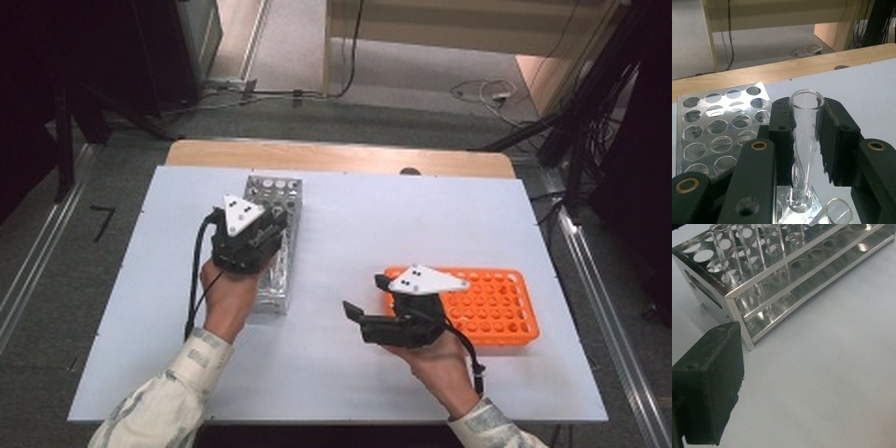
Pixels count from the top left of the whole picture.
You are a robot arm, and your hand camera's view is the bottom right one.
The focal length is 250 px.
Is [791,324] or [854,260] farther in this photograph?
[854,260]

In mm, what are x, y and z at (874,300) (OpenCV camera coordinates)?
(98, -39, 268)

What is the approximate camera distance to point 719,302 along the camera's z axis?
230mm

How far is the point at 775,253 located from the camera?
221mm

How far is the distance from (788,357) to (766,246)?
4.01 inches

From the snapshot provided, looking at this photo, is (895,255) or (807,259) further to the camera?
(895,255)

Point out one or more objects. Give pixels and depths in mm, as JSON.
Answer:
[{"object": "metal rack", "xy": [810, 275], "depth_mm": 252}]

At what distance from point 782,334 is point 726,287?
7.9 centimetres

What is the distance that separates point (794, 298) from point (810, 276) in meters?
0.030

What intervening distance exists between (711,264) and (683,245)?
0.051 metres

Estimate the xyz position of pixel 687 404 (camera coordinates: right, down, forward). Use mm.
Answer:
(-27, 19, 73)

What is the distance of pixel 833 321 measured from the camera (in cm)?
25.9

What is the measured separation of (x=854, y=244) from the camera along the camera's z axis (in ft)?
0.894

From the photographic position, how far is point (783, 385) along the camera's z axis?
223 mm

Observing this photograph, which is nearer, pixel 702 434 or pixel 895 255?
pixel 702 434

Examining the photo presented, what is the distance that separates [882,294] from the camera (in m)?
0.271

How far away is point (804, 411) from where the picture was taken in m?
0.205

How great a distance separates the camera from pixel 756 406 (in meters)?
0.215
